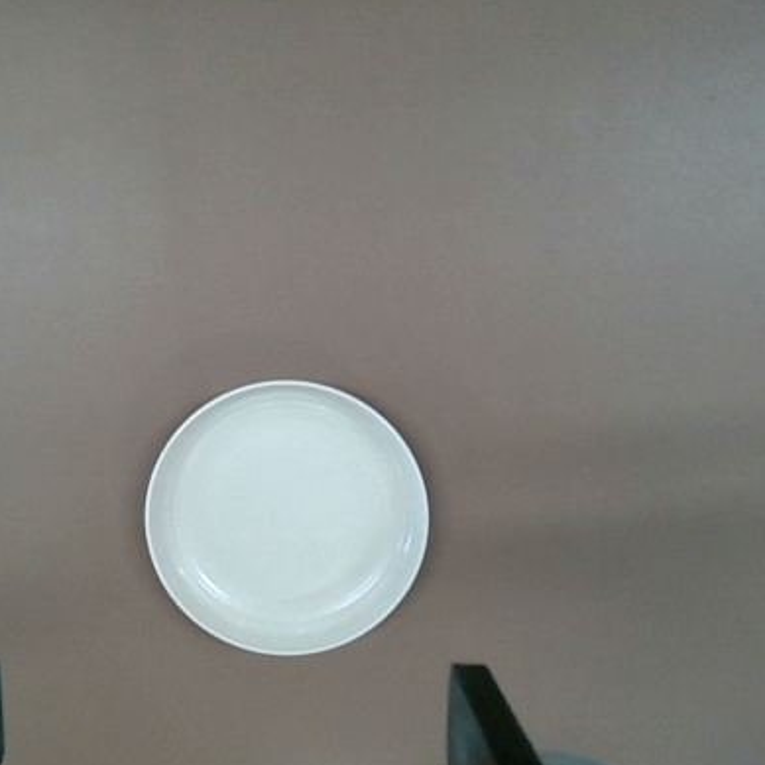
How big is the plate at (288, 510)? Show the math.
Actual size ≈ 19.7 cm
Edge pixels: (146, 518), (427, 518)
Size in pixels = 427 - 146 = 281 px
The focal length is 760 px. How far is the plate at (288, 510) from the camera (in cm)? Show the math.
Distance = focal length * actual size / size in pixels = 760 * 19.7 / 281 = 53.3 cm
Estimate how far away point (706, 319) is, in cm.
52.3
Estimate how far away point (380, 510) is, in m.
0.545
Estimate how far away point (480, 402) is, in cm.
53.7
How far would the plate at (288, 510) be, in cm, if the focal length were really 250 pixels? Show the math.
Distance = focal length * actual size / size in pixels = 250 * 19.7 / 281 = 17.5 cm
